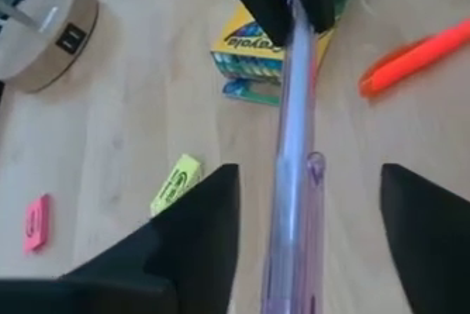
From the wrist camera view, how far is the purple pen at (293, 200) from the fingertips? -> 1cm away.
